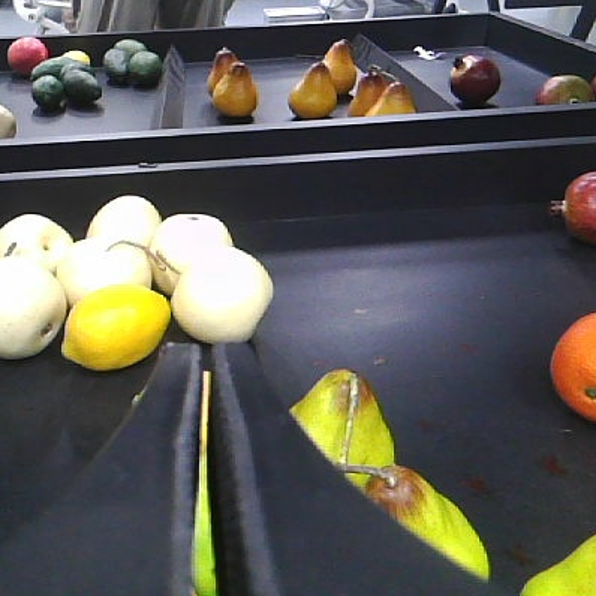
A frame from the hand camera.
Operator: Depth-wise, which is further back, the lemon at 119,322 or the yellow-green pear at 342,415? Reply in plain English.
Robot: The lemon is the farther one.
Operator: open gripper how much for the lemon at 119,322? Reply in plain English.
Robot: That'd be about 8.1 centimetres.
Operator: Tell me how far into the scene the green apple at 12,303 sits, measured from the camera. Reply in plain English.
Robot: The camera is 58.9 centimetres from the green apple at 12,303.
Operator: In the actual world, the green apple at 12,303 is how far from the lemon at 119,322? Reply in plain English.
Robot: They're about 8.7 centimetres apart.
